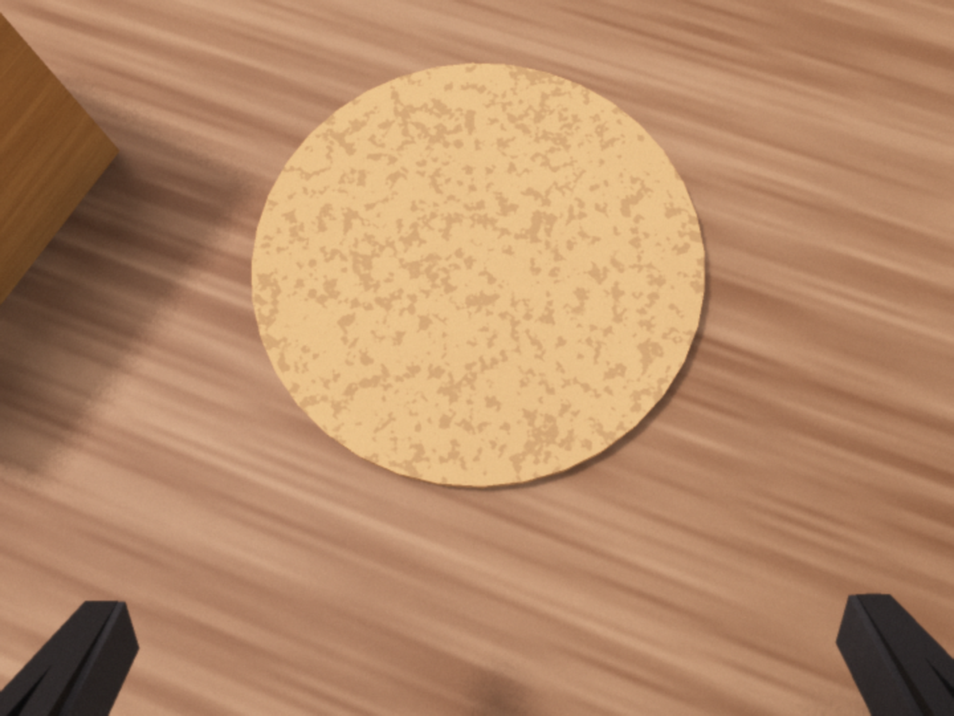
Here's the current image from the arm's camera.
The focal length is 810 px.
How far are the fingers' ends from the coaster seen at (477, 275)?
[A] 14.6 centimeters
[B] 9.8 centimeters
[B]

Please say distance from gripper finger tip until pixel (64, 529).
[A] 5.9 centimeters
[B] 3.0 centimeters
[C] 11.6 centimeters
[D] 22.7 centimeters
[C]

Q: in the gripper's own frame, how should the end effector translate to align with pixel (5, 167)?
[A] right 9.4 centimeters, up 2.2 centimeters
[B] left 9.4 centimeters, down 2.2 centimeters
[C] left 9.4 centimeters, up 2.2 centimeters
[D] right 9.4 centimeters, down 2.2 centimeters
[C]

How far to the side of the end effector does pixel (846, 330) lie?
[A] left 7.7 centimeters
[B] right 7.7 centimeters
[B]

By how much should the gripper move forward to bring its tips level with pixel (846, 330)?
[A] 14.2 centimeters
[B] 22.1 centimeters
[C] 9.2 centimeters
[C]

